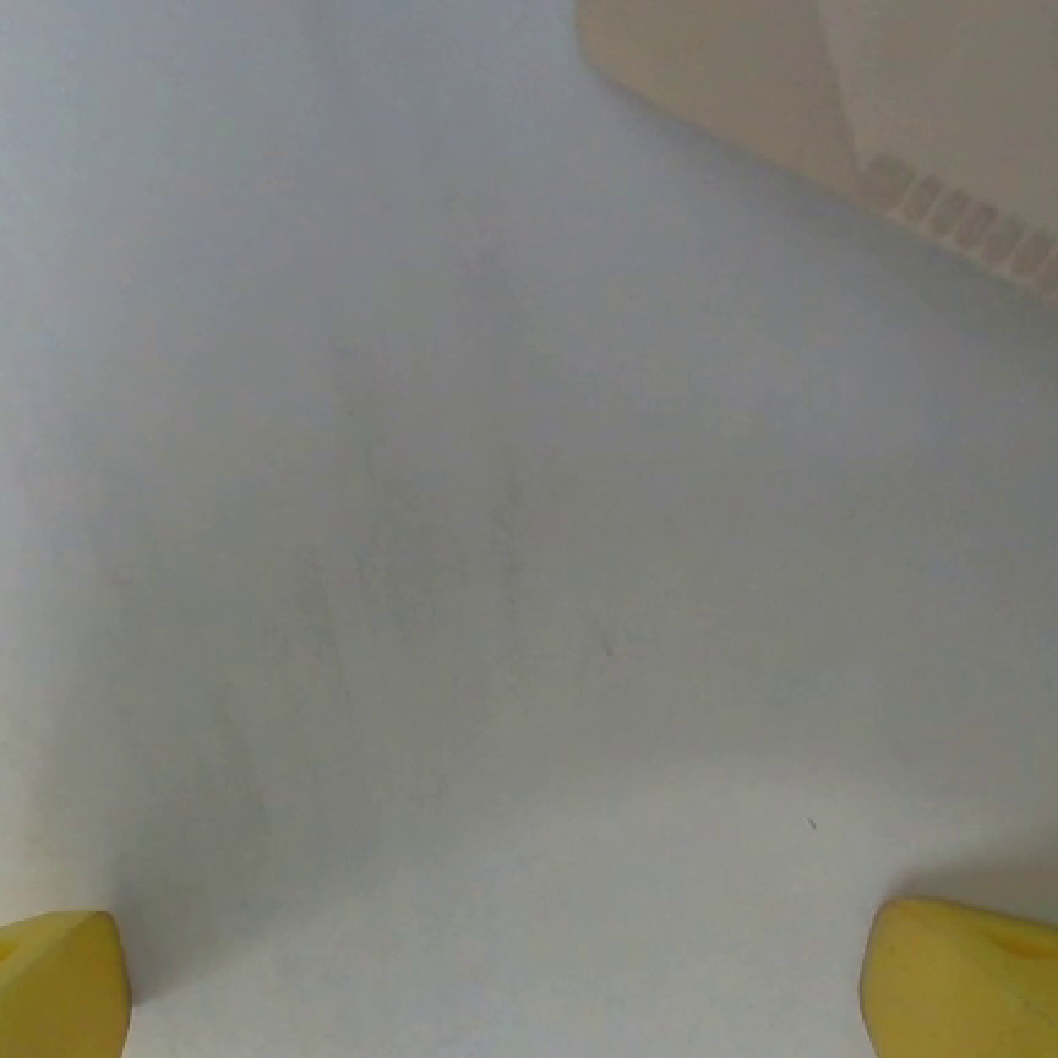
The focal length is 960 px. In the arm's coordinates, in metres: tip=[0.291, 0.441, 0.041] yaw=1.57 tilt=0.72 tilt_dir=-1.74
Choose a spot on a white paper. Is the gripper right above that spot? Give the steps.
White paper: at (515, 542)
Where the gripper would land: (611, 863)
Offset right in the picture ≈ -0.012 m
Offset up in the picture ≈ 0.035 m
Picture right, in the arm's axes = (cos(yaw), sin(yaw)) = (cos(1.57), sin(1.57)) = (0.001, 1.000)
Picture up, in the arm's axes = (-sin(yaw), cos(yaw)) = (-1.000, 0.001)
Move = offset right · picture right + offset up · picture up = -0.012 · (0.001, 1.000) + 0.035 · (-1.000, 0.001) = (-0.035, -0.012) m
Target = tip + move = (0.291, 0.441) + (-0.035, -0.012) = (0.256, 0.429) m
Distance to move = √((-0.035)² + (-0.012)²) = 0.037 m
Lined up (within 0.02 m)? 0.037 ≥ 0.02, so no
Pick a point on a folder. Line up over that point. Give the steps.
Folder: at (1029, 126)
Where the gripper would land: (611, 863)
Offset right in the picture ≈ 0.032 m
Offset up in the picture ≈ 0.072 m
Picture right, in the arm's axes = (cos(yaw), sin(yaw)) = (cos(1.57), sin(1.57)) = (0.001, 1.000)
Picture up, in the arm's axes = (-sin(yaw), cos(yaw)) = (-1.000, 0.001)
Move = offset right · picture right + offset up · picture up = 0.032 · (0.001, 1.000) + 0.072 · (-1.000, 0.001) = (-0.072, 0.032) m
Target = tip + move = (0.291, 0.441) + (-0.072, 0.032) = (0.219, 0.473) m
Distance to move = √((-0.072)² + 0.032²) = 0.079 m
Lined up to begin with (within 0.02 m)? 0.079 ≥ 0.02, so no
